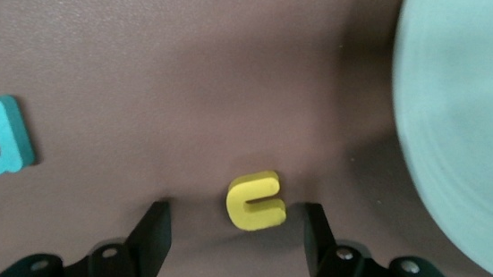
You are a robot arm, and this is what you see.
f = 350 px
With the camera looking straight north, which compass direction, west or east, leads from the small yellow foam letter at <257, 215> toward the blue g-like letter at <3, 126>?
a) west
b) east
a
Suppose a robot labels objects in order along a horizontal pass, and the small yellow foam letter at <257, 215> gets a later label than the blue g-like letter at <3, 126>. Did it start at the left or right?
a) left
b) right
a
